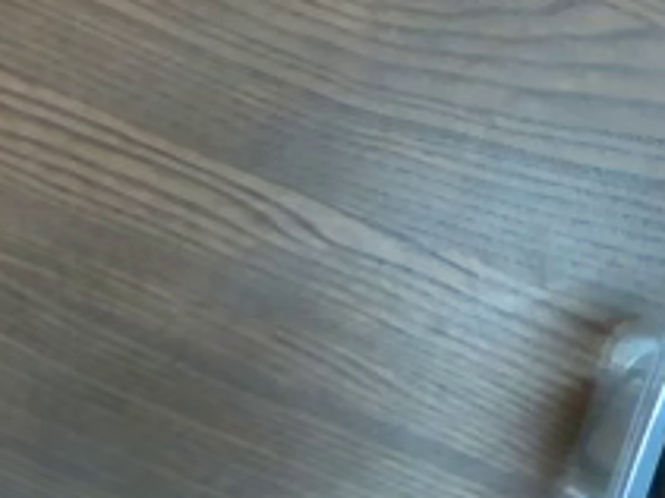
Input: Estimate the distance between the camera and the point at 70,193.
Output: Around 16.0 inches
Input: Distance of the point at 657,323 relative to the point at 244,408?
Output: Around 6.7 inches
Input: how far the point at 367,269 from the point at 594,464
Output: Around 4.7 inches
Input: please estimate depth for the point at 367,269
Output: Around 16.2 inches
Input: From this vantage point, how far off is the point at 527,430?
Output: Around 16.2 inches
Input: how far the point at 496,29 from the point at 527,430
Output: Around 6.4 inches
